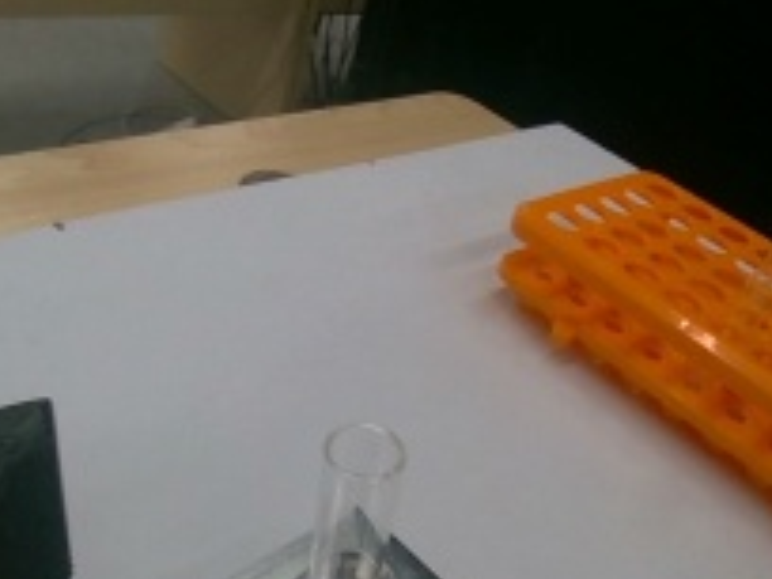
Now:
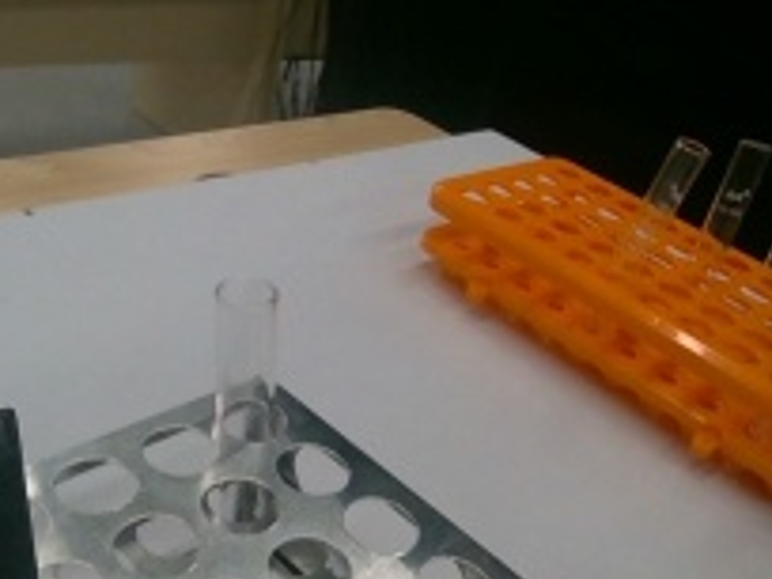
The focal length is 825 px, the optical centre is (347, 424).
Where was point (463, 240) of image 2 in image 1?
[544, 268]
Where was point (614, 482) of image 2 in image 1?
[724, 575]
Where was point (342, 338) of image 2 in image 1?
[414, 388]
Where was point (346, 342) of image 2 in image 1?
[418, 393]
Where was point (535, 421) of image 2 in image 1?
[632, 496]
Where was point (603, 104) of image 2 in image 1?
[660, 79]
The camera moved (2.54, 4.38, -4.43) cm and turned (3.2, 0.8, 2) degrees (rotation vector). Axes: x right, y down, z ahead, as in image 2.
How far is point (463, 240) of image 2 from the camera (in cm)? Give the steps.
In image 1: (544, 268)
Lens distortion: small
Without the rotation = (544, 268) rotated by (-3.2, -0.8, -2) degrees = (525, 309)
Shift in y = 309 - 240 = 69 px
Pixels from centre = 309 - 424 = -115 px
Depth = (focal length * move down - pixels from centre * move ahead) / shift = (825 * 4.38 - (-115) * (-4.43)) / 69 = (3613.5 - 509.45) / 69 = 3104.05 / 69 = 45.0 cm
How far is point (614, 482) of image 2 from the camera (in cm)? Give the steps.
In image 1: (724, 575)
Lens distortion: small
Without the rotation = (724, 575) rotated by (-3.2, -0.8, -2) degrees = (720, 609)
Shift in y = 609 - 482 = 127 px
Pixels from centre = 609 - 424 = 185 px
Depth = (focal length * move down - pixels from centre * move ahead) / shift = (825 * 4.38 - 185 * (-4.43)) / 127 = (3613.5 - (-819.55)) / 127 = 4433.05 / 127 = 34.9 cm
